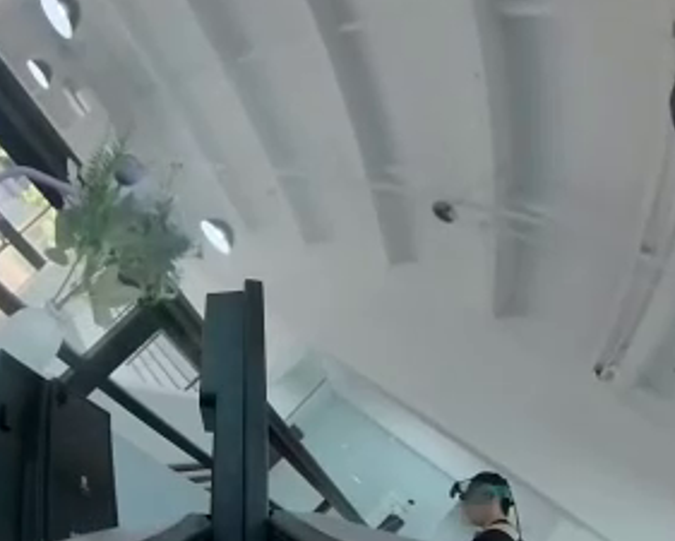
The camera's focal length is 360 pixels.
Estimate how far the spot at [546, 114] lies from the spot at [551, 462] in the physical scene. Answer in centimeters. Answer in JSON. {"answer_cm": 273.0}
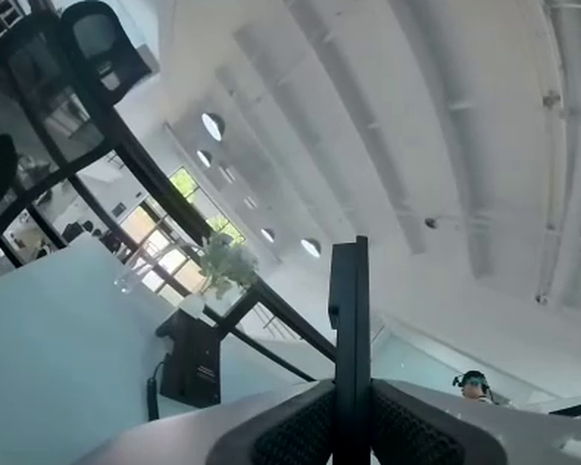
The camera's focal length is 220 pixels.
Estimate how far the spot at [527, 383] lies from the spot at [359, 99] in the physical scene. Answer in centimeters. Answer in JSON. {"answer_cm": 479.1}
